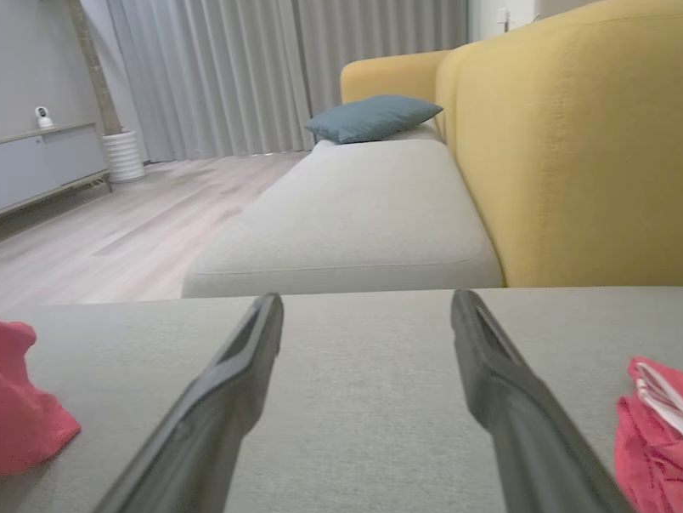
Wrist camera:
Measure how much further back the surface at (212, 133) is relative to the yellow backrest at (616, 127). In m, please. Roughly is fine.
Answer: 3.5
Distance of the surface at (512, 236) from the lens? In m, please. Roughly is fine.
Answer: 0.6
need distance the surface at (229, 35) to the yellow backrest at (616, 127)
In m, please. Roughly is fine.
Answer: 3.8
